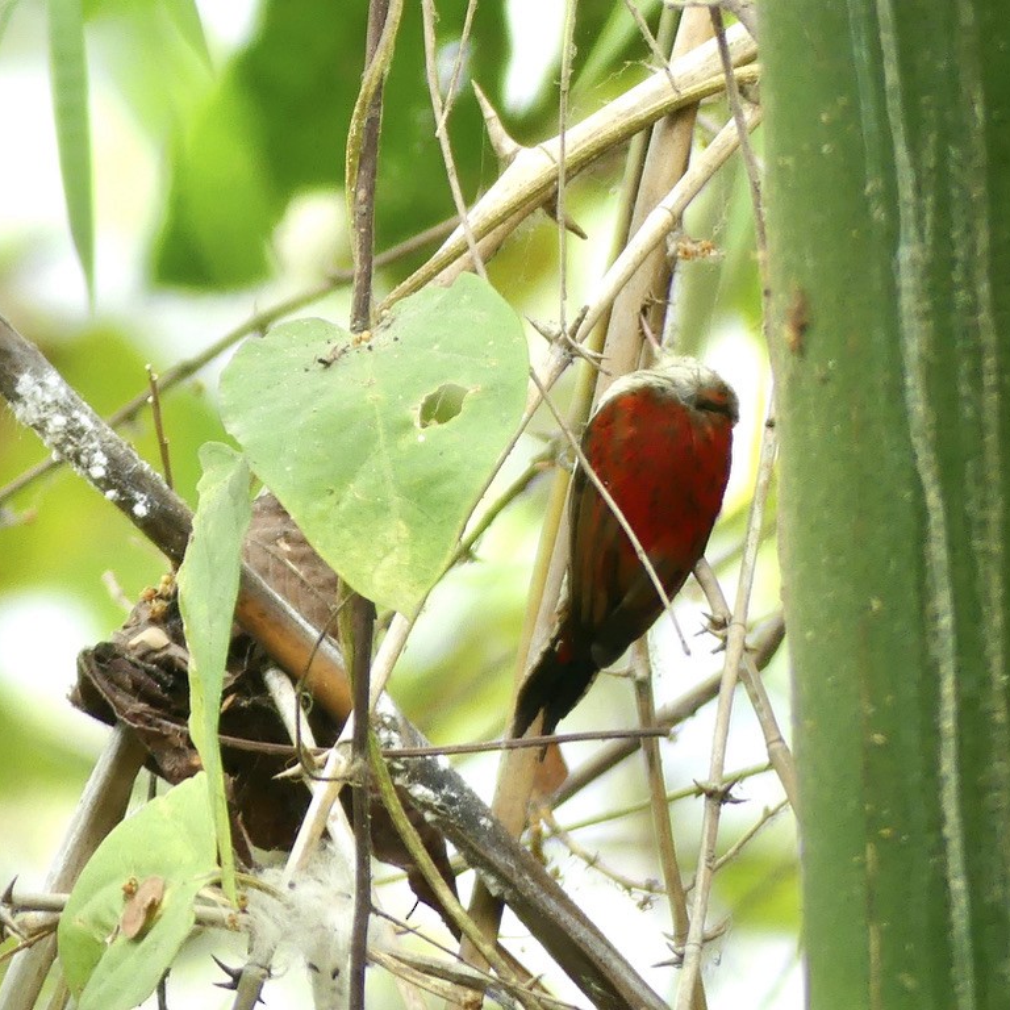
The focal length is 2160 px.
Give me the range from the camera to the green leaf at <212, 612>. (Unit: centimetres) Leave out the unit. 42.8
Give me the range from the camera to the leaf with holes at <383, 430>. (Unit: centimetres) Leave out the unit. 40.7
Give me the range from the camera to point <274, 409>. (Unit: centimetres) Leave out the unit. 41.5
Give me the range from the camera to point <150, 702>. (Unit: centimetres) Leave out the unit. 60.6
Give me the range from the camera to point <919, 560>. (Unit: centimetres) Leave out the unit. 40.9
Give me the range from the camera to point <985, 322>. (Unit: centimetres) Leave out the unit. 40.2
